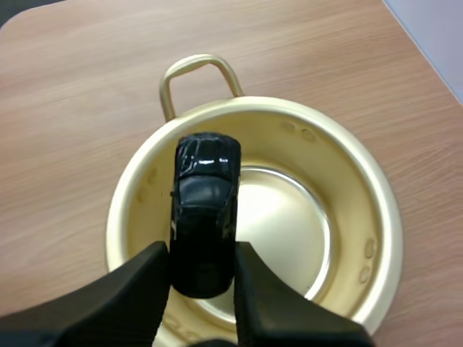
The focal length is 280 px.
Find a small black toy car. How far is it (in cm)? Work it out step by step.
Position in the image: (205, 211)
Edges: (198, 298), (208, 132)
Apparent size = sqrt((208 - 198)**2 + (298 - 132)**2) = 166 px
Physical size ~ 6.7 cm
Depth = focal length * physical size / apparent size = 280 * 6.7 / 166 = 11.3 cm
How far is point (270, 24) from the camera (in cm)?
31.3
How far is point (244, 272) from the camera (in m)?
0.09
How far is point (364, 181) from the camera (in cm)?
16.3
